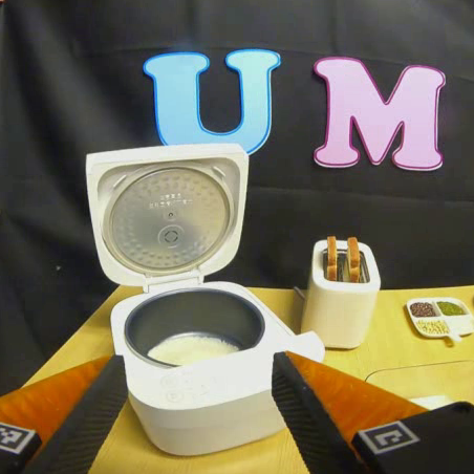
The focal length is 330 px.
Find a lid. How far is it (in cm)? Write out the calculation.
Position in the image: (167, 188)
Endpoints: (91, 220), (242, 211)
Size in the image = sqrt((242 - 91)**2 + (220 - 211)**2) = 151 px
Real size ~ 23.6 cm
Depth = focal length * real size / size in the image = 330 * 23.6 / 151 = 51.6 cm
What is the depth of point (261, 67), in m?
0.71
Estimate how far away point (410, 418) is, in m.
0.06
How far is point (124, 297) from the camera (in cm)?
80.6
